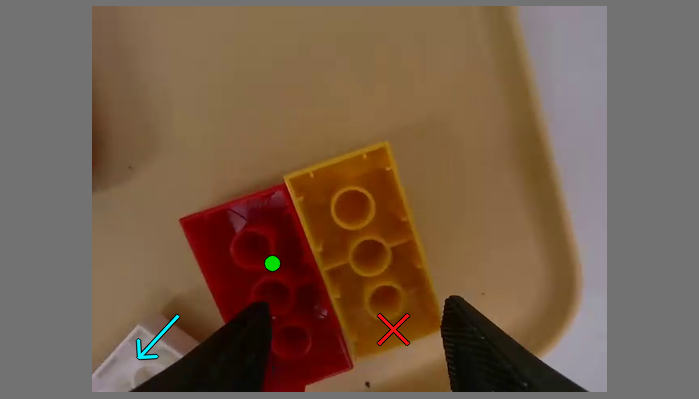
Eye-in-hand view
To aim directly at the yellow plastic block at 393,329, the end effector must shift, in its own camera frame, down.
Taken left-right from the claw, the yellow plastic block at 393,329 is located 0.012 m right.
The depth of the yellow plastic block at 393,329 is 0.104 m.
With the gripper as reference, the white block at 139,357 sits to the left.
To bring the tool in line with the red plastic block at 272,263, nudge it left.
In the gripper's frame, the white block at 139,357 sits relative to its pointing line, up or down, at 0.024 m down.
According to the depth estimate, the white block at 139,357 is 0.108 m from the camera.
